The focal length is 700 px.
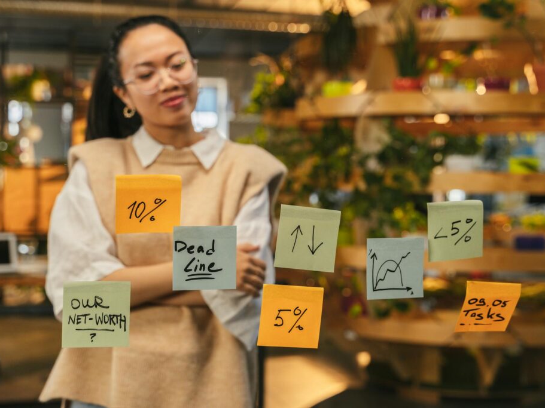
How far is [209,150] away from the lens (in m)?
1.28

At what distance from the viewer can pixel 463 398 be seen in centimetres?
391

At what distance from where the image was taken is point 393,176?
11.4 ft

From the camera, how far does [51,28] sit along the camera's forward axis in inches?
303

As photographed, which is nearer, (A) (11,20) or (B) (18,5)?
(B) (18,5)

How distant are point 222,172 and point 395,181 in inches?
91.3

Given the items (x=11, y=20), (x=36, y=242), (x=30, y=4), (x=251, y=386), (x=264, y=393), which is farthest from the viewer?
(x=11, y=20)

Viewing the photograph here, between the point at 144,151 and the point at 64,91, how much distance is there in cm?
541

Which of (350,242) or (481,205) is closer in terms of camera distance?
(481,205)

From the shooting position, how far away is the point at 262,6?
8995 millimetres

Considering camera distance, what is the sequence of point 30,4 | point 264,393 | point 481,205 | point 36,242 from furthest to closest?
point 30,4 > point 36,242 > point 264,393 > point 481,205

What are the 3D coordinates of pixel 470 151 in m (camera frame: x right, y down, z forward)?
(0.97, -0.26, 3.43)

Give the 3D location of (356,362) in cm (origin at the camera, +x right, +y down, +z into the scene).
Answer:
(57, 107, 473)

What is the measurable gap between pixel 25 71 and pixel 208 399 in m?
5.79

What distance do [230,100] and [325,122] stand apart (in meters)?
0.61

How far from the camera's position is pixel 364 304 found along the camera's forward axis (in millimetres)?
3796

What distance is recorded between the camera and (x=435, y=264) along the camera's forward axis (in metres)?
3.15

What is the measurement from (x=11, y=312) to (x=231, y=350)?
4.11m

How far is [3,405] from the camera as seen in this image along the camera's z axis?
374cm

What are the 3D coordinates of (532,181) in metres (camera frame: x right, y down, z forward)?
(1.30, -0.11, 3.48)

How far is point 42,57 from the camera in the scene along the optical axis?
10.4 m

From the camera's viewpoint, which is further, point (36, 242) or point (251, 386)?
point (36, 242)

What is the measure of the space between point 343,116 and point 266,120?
3.33 feet
